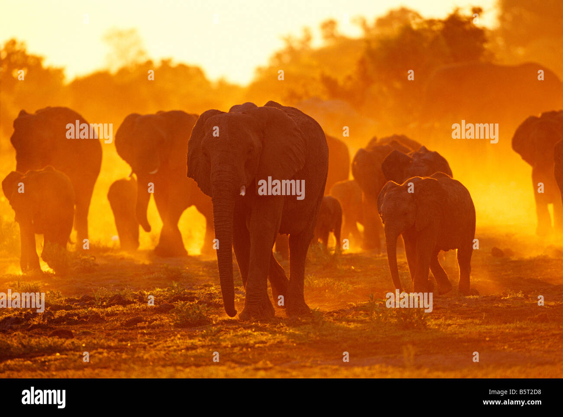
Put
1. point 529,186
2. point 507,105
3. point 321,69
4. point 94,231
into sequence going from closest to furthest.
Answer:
point 94,231
point 529,186
point 507,105
point 321,69

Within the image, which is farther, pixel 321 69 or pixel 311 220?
pixel 321 69

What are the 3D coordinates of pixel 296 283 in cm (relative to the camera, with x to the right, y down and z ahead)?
(20, 102, 1159)

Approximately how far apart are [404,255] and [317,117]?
2647 centimetres

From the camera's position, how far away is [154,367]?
8.37 m

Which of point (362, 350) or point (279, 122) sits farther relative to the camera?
point (279, 122)

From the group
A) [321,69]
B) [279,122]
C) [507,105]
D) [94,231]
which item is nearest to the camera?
[279,122]

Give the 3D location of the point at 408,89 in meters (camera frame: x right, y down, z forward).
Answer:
(7.22, -6.72, 48.19)

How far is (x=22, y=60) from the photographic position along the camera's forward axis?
48.8 m

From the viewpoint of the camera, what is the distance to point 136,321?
10977 millimetres

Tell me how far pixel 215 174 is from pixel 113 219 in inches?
721

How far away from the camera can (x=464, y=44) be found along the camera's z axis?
157ft

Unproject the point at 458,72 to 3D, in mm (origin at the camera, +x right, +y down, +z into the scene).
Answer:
(8363, -6439, 40125)

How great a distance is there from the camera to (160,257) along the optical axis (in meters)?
19.5

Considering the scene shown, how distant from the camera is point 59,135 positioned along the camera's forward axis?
20.5m

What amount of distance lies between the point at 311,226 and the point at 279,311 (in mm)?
1275

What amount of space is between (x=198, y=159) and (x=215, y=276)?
587 cm

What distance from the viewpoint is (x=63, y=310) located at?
12.2m

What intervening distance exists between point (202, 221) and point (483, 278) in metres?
14.7

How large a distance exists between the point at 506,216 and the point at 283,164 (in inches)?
704

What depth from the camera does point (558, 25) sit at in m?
75.4

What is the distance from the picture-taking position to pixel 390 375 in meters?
7.86

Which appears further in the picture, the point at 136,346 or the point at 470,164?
the point at 470,164
